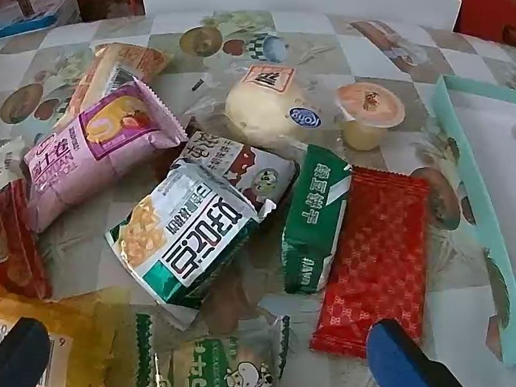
Q: To bring the jelly cup into the middle of the view after focusing on the round bun, should I tell the operator to pan right or left?
(a) right
(b) left
A: (a)
Q: Would turning the camera left reduce the error in centring the yellow packet located at (89, 349)?
(a) no
(b) yes
A: (b)
Q: Suppose two grippers wait at opposite side edges of the image. Which one, right or left, has the shorter reach to the wide teal-rimmed white tray located at (485, 234)?
(a) left
(b) right
A: (b)
Q: Would a rightward swipe starting at the round bun, as seen by the camera, head toward the yellow packet located at (89, 349)?
(a) yes
(b) no
A: (b)
Q: If x-coordinates increased from the right edge toward the left edge, would the jelly cup have a higher x-coordinate than the pink packet located at (98, 153)?
(a) no
(b) yes
A: (a)
Q: If pixels are streamed from the bottom row upward, does the long red packet located at (375, 261) arrive after the pink packet located at (98, 153)?
(a) no
(b) yes
A: (a)
